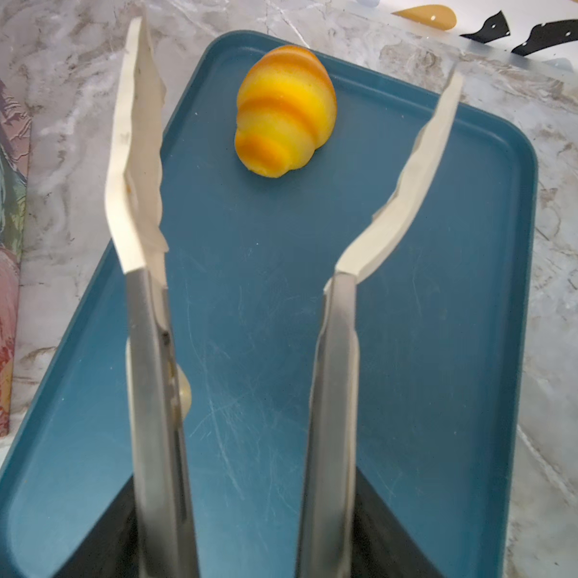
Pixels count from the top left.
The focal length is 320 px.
Operator: I'd like the distance from the camera to the dark-blue tray.
Robot: 22.1 cm
Operator: How wide must the gripper open to fit around the ridged golden roll at 287,101?
Robot: 6.6 cm
